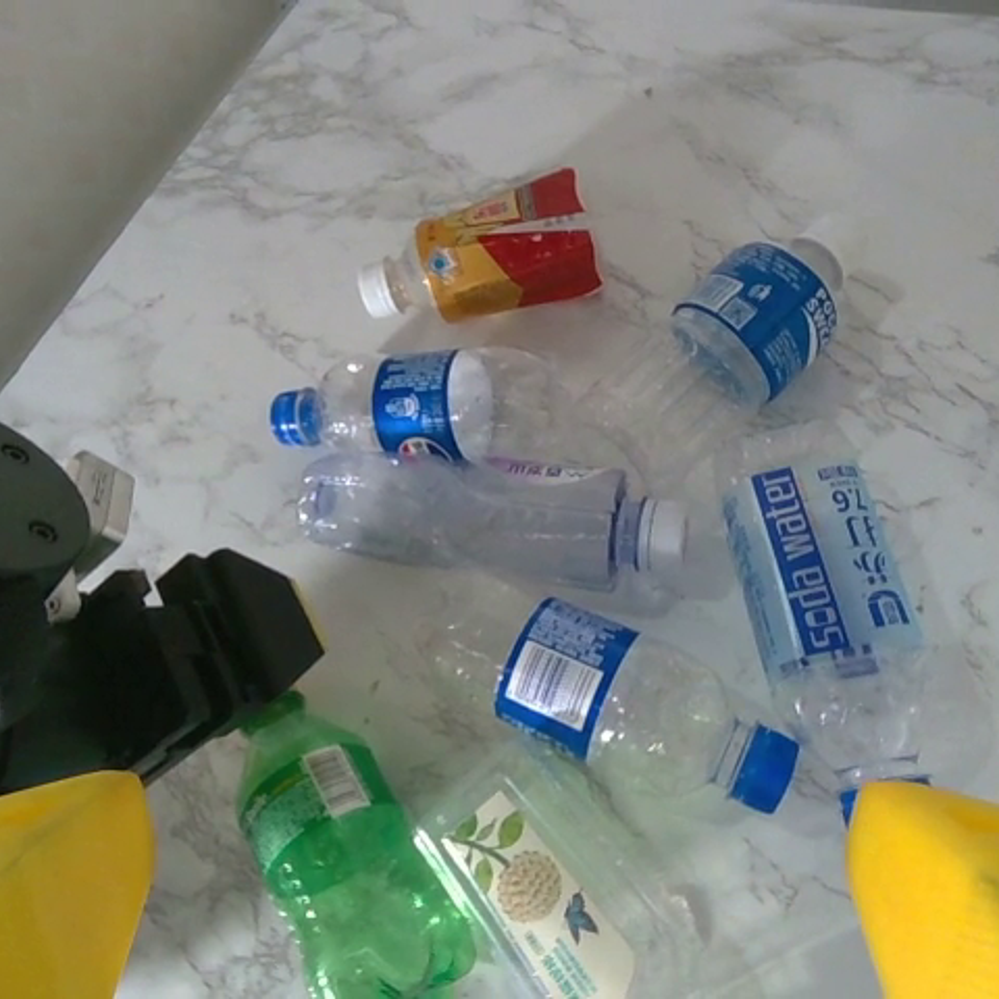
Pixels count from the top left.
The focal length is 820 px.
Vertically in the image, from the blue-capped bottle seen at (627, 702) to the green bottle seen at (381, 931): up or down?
Down.

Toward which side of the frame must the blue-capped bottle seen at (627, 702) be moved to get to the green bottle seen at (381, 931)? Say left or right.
Left.

